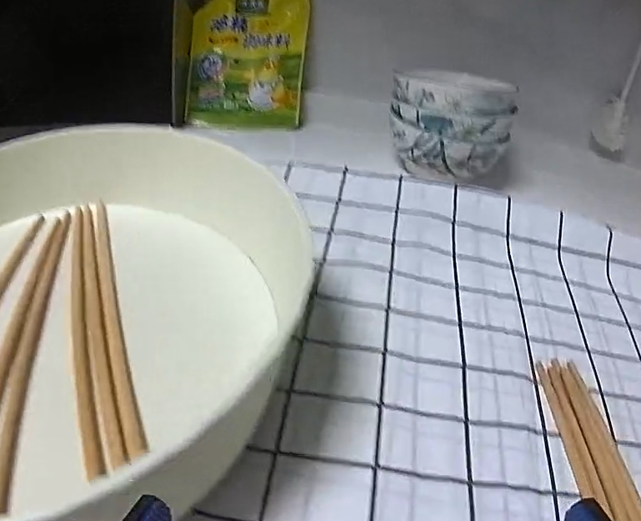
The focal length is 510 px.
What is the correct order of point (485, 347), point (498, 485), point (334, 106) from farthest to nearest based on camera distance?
point (334, 106)
point (485, 347)
point (498, 485)

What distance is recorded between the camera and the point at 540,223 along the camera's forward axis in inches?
15.88

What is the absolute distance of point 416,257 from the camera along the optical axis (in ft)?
1.205

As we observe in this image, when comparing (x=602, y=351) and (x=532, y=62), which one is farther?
(x=532, y=62)

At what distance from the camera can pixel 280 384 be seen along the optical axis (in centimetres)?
25.9

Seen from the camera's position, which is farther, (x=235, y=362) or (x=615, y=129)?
(x=615, y=129)

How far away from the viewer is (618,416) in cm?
26.0

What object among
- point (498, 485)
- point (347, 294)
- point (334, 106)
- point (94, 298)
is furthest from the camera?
point (334, 106)

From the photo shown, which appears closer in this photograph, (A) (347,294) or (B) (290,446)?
(B) (290,446)

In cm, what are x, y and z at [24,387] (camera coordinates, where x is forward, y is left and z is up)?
(21.0, 14.4, -5.3)

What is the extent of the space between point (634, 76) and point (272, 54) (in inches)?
15.76

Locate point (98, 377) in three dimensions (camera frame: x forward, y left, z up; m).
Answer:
(0.218, 0.105, -0.050)

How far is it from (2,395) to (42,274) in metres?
0.090

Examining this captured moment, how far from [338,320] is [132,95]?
0.366 metres

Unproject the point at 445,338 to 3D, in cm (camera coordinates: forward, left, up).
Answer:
(30.1, -7.6, -4.6)

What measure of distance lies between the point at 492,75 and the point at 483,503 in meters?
0.460

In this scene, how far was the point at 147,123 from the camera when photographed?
52.1 centimetres

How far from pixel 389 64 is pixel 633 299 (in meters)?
0.348

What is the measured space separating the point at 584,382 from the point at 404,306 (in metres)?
0.126

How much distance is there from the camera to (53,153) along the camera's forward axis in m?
0.320

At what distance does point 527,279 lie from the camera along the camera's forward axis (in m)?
0.363

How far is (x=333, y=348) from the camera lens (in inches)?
11.18

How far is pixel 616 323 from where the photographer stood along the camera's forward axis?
0.335 meters
